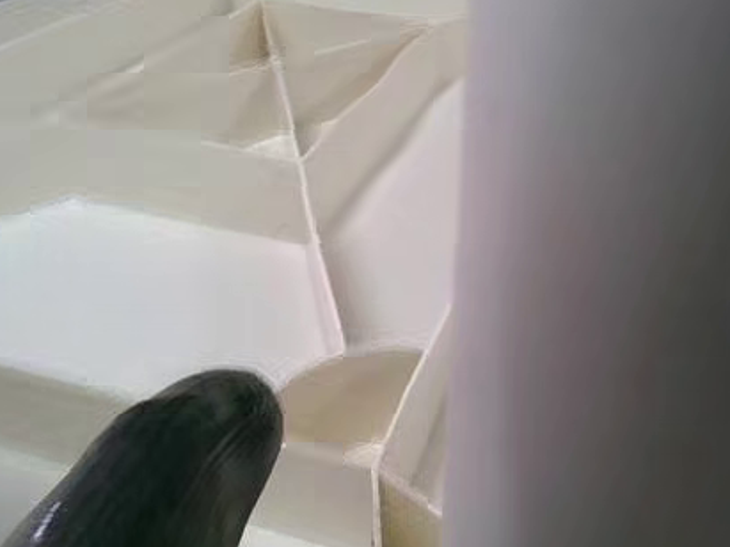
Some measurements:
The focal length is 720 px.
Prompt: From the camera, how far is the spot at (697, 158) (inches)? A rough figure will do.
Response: 2

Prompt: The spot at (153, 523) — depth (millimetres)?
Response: 66

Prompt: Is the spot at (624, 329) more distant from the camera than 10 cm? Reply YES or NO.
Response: NO

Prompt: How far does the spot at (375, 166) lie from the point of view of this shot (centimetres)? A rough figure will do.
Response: 27

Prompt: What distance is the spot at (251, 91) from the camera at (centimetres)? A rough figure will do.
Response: 31

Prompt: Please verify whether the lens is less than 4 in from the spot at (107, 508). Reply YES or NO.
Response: YES

